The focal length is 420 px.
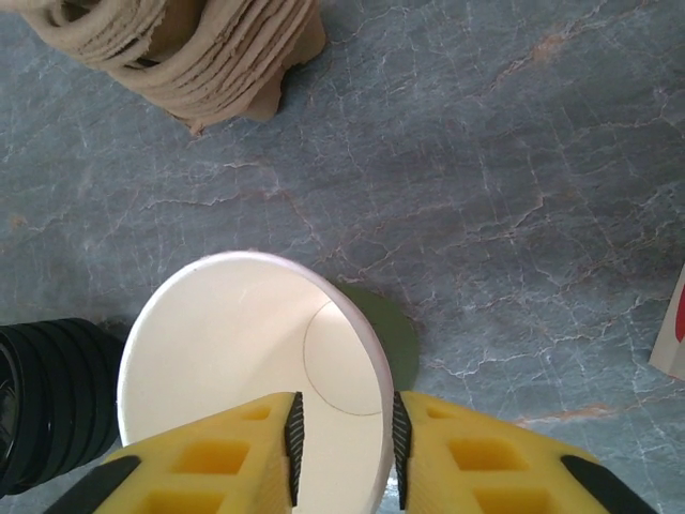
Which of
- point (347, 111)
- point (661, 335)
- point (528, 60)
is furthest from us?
point (347, 111)

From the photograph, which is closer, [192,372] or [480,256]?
[192,372]

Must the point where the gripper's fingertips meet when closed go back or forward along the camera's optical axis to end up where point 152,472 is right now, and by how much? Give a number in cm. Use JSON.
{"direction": "back", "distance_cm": 3.4}

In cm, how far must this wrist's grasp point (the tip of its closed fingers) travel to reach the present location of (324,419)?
11.9

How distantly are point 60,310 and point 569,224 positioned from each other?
1.078 ft

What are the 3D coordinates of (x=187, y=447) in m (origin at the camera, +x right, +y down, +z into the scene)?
(-0.026, 0.032, 0.068)

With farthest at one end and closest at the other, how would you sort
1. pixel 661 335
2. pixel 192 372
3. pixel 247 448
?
pixel 661 335 → pixel 192 372 → pixel 247 448

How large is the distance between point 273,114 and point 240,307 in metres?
0.130

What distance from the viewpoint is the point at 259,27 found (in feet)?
0.553

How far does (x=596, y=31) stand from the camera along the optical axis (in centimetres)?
19.0

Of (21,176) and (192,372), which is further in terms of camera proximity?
(21,176)

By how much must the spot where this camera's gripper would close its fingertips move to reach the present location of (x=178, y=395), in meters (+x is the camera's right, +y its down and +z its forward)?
(-0.058, 0.014, 0.049)

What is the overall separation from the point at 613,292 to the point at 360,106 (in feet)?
0.504

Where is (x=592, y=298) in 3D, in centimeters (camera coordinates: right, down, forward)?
(10.8, 2.0, 18.2)

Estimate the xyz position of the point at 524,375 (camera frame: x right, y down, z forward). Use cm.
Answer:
(8.1, 5.5, 18.9)

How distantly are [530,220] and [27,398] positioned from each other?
254 mm

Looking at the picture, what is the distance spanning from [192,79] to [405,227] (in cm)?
11.8

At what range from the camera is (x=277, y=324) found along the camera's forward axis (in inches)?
7.43

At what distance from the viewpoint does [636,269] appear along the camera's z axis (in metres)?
0.178

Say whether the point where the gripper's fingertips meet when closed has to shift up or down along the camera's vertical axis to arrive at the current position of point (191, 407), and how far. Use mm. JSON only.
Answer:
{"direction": "down", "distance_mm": 19}

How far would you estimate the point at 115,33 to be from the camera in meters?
0.141

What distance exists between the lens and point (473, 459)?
0.230 ft

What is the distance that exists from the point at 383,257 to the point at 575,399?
10.8cm

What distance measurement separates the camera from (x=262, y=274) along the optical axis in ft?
0.472

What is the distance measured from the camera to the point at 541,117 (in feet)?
0.642

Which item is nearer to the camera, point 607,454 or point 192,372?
point 192,372

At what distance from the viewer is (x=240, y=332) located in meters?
0.165
